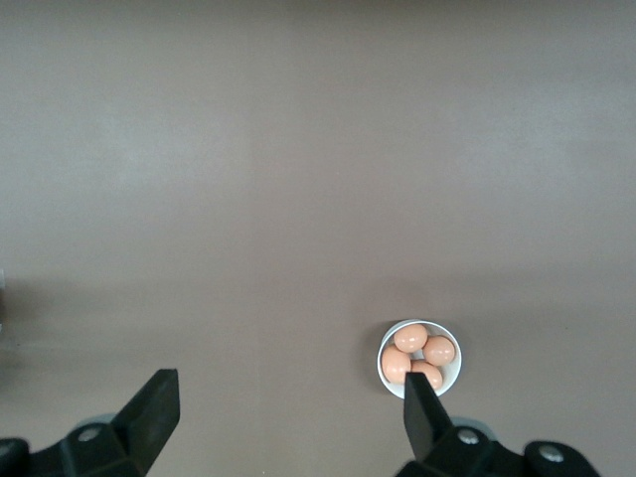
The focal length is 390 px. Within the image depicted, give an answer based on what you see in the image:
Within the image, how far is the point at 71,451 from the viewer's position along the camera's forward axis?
99 millimetres

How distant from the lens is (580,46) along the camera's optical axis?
0.529m

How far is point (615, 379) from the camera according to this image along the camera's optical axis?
58.0cm

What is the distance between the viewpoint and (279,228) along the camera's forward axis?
0.559m

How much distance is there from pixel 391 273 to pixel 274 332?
0.194 m

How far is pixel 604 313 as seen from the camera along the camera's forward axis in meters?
0.570

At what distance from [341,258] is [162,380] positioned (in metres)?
0.437

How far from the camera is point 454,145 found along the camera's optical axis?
54.5 cm

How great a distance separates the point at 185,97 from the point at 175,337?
351 mm

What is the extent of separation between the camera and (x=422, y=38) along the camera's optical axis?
52.8 cm

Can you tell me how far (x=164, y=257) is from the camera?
0.565 metres

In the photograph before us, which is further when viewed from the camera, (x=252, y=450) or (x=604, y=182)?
(x=252, y=450)

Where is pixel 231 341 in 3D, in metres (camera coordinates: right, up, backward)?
(-0.135, -0.153, -0.579)

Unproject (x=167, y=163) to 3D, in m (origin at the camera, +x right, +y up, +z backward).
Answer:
(-0.219, 0.110, -0.549)

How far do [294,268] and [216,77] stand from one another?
293 mm

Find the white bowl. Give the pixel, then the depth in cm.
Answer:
[447, 379], 54.0 cm

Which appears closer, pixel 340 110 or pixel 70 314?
pixel 340 110
